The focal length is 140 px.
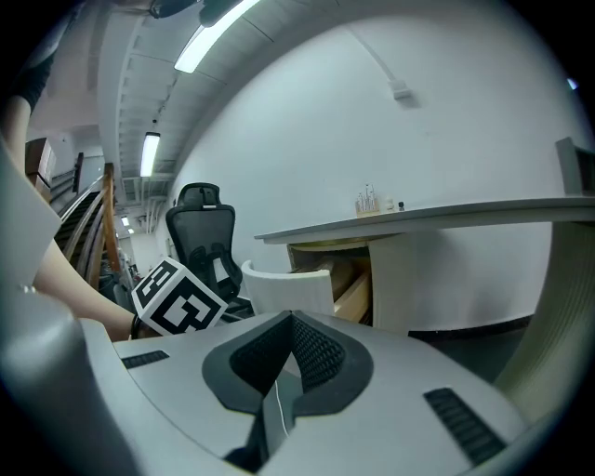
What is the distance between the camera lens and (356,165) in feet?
2.010

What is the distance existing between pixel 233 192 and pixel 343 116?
3.385 feet

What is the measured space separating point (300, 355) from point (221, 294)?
1.026m

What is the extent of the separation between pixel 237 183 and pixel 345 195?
36.41 inches

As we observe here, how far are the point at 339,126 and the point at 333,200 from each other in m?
0.405

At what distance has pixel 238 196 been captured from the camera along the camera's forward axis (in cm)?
114.4

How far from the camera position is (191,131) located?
158.1 centimetres

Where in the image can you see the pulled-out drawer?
(289,285)

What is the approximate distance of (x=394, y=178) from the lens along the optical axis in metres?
0.530

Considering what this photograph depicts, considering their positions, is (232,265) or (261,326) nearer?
(261,326)

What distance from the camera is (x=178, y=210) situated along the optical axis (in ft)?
2.135

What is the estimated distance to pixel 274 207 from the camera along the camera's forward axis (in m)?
0.939

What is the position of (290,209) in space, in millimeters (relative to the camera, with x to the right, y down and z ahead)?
(-40, -193, 871)

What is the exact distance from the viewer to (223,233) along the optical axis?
967 millimetres

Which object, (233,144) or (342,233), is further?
(233,144)

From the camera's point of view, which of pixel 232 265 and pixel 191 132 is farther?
pixel 191 132

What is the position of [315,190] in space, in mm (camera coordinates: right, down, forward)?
(105, -280, 756)

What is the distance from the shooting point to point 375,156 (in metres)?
0.556
